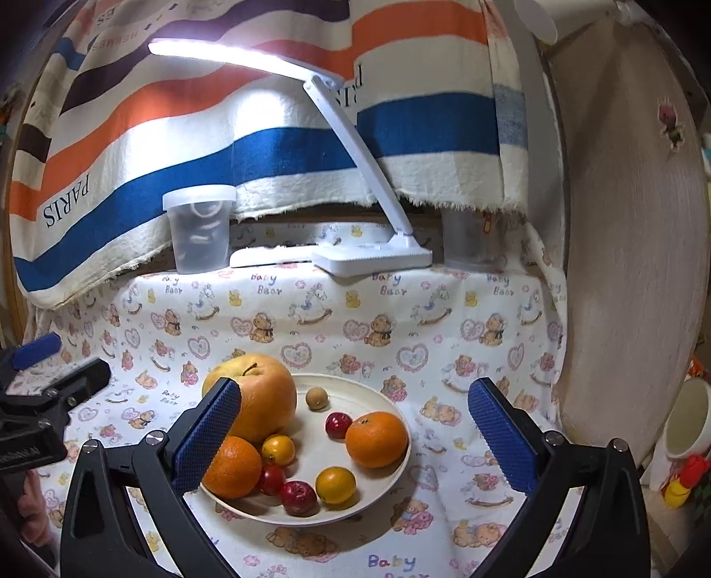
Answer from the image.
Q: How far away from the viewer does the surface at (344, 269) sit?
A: Approximately 26.1 centimetres
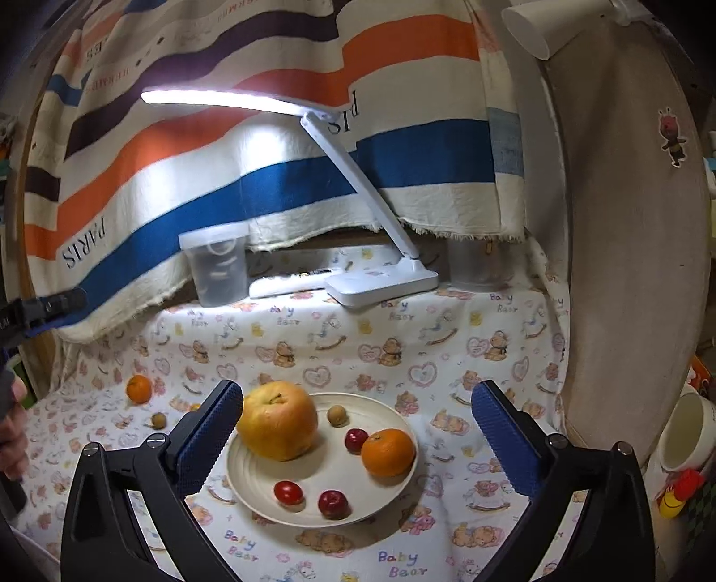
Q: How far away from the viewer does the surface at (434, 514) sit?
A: Approximately 17.3 centimetres
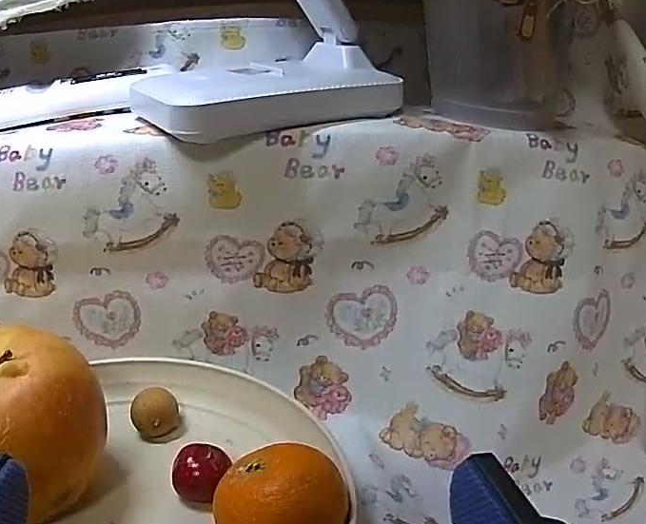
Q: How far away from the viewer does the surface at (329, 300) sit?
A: Approximately 29.0 centimetres
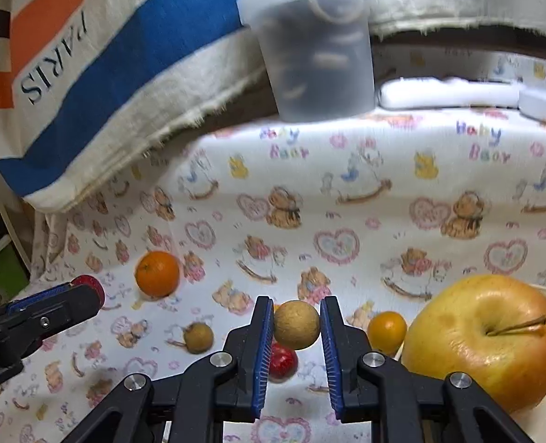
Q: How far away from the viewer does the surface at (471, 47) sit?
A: Approximately 18.0 centimetres
